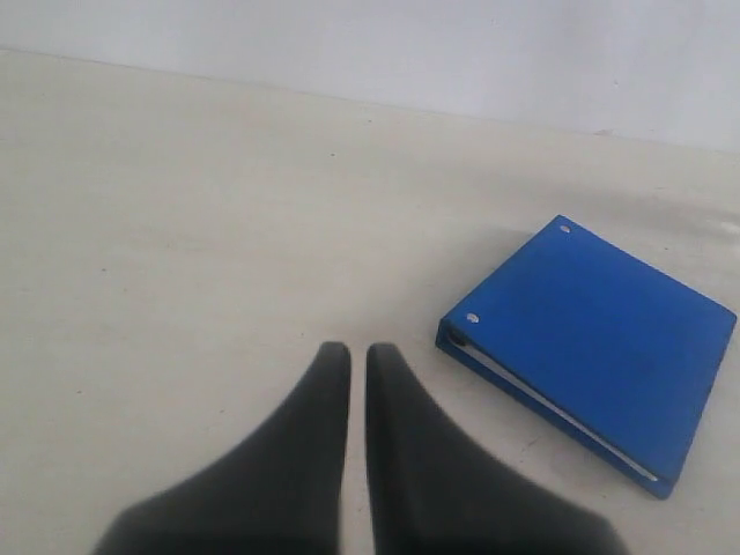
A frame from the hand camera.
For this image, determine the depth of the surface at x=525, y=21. Roughly 0.629m
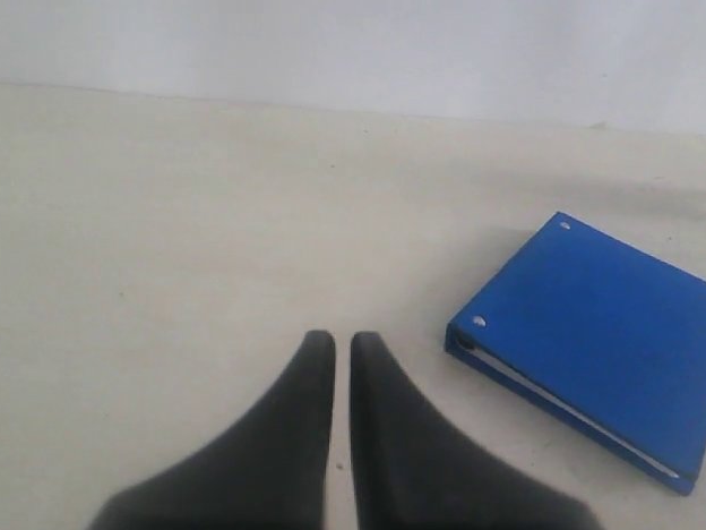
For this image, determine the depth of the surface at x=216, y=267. Roughly 0.427m
